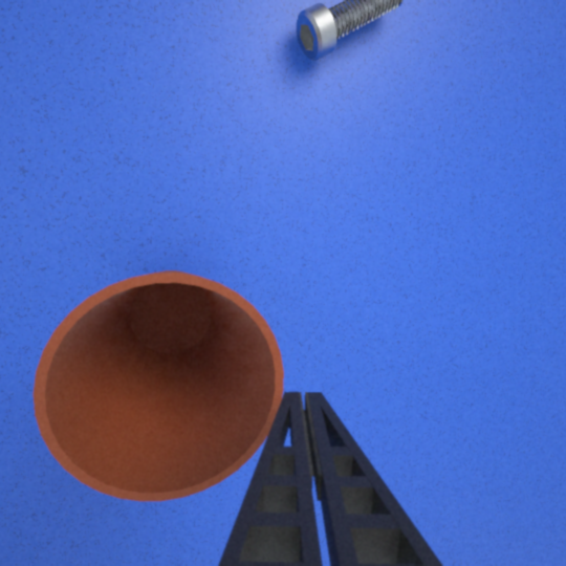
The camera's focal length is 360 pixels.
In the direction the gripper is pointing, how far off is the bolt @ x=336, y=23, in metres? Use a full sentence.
Counting only the direction the gripper points, the bolt @ x=336, y=23 is ahead of the jaw tips by 0.122 m.
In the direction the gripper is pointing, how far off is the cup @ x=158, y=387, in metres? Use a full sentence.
Counting only the direction the gripper points, the cup @ x=158, y=387 is ahead of the jaw tips by 0.058 m.
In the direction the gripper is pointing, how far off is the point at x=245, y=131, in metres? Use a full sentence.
Counting only the direction the gripper points, the point at x=245, y=131 is ahead of the jaw tips by 0.124 m.
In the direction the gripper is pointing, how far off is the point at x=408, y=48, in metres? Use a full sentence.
Counting only the direction the gripper points, the point at x=408, y=48 is ahead of the jaw tips by 0.156 m.
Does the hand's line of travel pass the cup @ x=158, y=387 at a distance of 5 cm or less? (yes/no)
No.
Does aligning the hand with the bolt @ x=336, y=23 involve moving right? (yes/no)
Yes.
